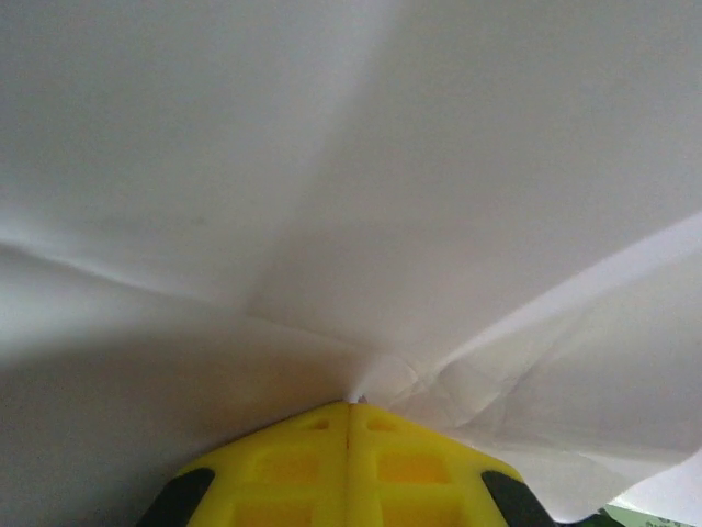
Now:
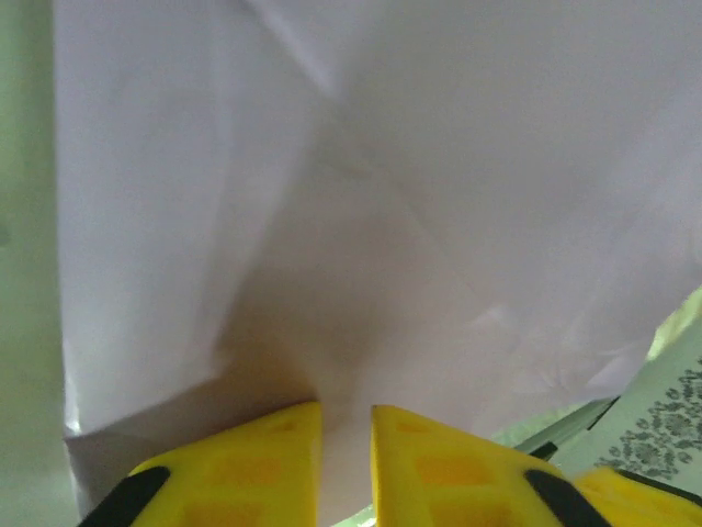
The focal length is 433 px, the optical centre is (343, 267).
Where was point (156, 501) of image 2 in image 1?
on the gripper
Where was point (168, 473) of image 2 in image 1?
on the gripper
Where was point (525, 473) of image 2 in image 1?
on the gripper
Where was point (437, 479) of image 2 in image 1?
on the gripper
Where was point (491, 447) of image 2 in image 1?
on the gripper
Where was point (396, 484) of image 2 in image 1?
on the gripper
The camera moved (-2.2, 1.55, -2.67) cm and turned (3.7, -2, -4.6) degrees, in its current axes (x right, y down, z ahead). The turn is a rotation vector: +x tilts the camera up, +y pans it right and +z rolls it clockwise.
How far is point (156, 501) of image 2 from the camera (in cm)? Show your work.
Same point in image 1: it moves with the camera, so can't triangulate
Depth ~ 5.7 cm
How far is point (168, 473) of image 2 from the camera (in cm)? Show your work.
Same point in image 1: it moves with the camera, so can't triangulate
Depth ~ 6.3 cm
